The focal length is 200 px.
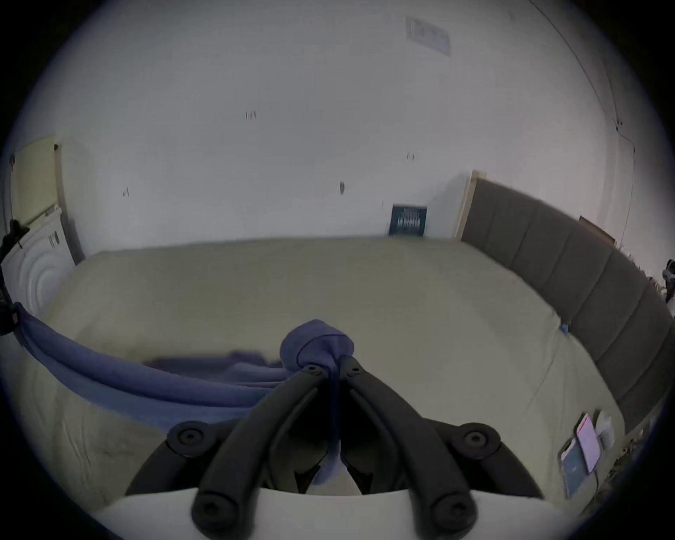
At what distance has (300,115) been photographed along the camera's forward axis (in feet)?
1.786

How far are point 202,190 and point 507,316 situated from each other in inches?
40.65

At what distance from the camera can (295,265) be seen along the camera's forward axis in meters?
0.505

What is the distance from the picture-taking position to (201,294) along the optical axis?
37.1 centimetres

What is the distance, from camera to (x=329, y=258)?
0.544m

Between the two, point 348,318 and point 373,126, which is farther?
point 373,126

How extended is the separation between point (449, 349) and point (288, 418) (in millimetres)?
319

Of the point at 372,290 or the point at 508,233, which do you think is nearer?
the point at 372,290

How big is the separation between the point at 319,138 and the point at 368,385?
0.738 metres

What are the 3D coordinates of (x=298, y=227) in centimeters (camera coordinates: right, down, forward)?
(-15.7, -17.1, 77.8)

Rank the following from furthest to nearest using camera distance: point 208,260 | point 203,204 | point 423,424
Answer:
1. point 203,204
2. point 208,260
3. point 423,424

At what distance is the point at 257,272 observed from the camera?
1.510 ft

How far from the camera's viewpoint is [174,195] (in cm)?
59.2

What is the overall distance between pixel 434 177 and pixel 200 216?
992 millimetres

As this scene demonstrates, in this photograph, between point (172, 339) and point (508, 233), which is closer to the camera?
point (172, 339)

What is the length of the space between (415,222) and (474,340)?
652mm

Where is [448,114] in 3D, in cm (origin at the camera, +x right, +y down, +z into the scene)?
(46.5, -65.4, 58.0)

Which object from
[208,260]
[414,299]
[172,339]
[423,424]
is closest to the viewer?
[423,424]

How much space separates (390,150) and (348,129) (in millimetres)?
179

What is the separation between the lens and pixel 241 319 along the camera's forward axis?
0.316 meters

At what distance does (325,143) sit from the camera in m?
0.616

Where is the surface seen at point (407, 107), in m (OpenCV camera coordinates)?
(0.264, -0.618, 0.563)

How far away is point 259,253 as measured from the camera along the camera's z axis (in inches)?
21.97
